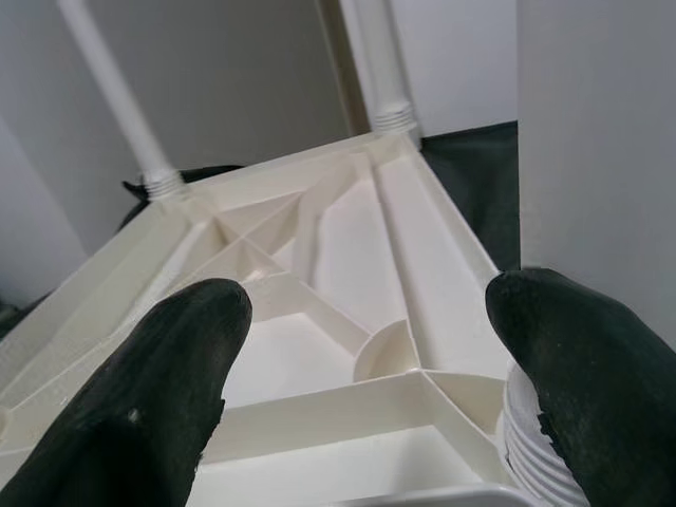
Are the camera and point (562, 329) separated by more than 12 centimeters? (Y/N)
Answer:
N
which is nearer, point (522, 412) or point (74, 407)
Reply in plain English.
Answer:
Point (74, 407) is nearer.
Is point (360, 18) less than 80 centimeters from the camera? (Y/N)
Answer:
Y
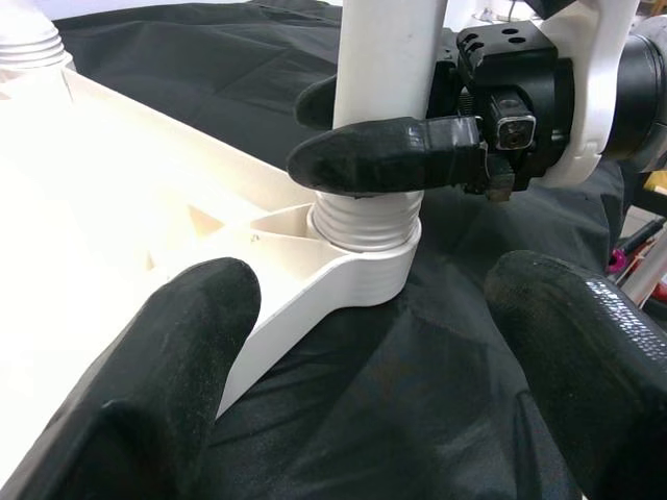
Are the camera and point (618, 322) separated by more than 9.2 centimeters? (Y/N)
Answer:
N
which is nearer, point (406, 293) or point (112, 114)
Reply in plain English.
Answer:
Point (406, 293) is nearer.
Is point (522, 155) less than 6 centimeters from the camera? (Y/N)
Answer:
N
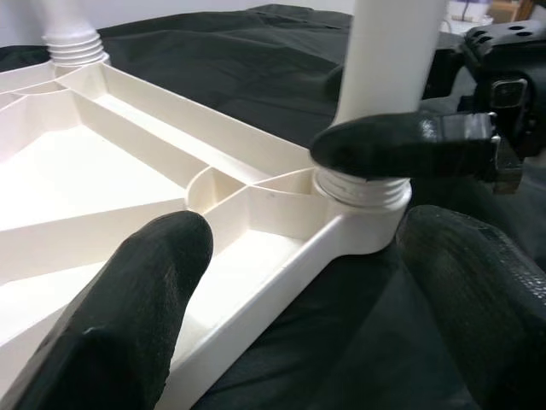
Are the camera and point (448, 339) separated by more than 10 centimeters? (Y/N)
Answer:
N
which is nearer, point (364, 108) or point (292, 77)
Reply in plain English.
Answer:
Point (364, 108) is nearer.
Is point (166, 219) less than 20 centimeters from the camera? (Y/N)
Answer:
Y
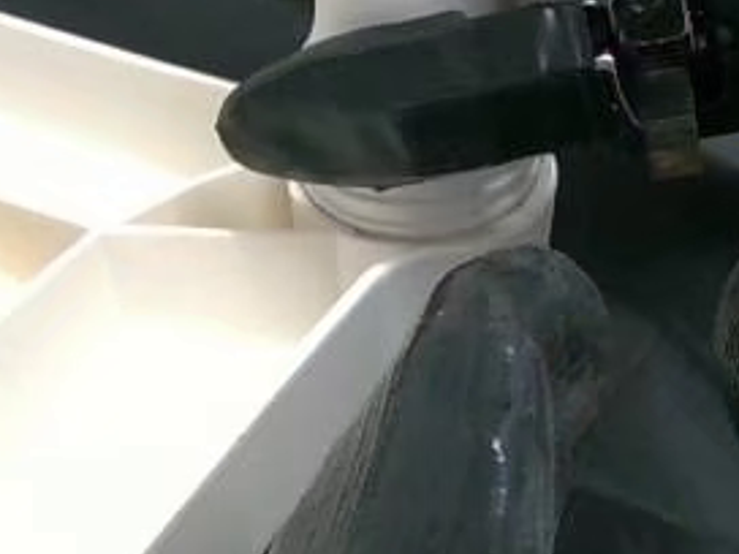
Are the camera and point (349, 139) separated by more than 30 centimeters? (Y/N)
Answer:
N
which is nearer, point (430, 400) or point (381, 12)
Reply in plain English.
Answer:
Point (430, 400) is nearer.
Is point (373, 539) less than 10 centimeters from the camera? (Y/N)
Answer:
Y
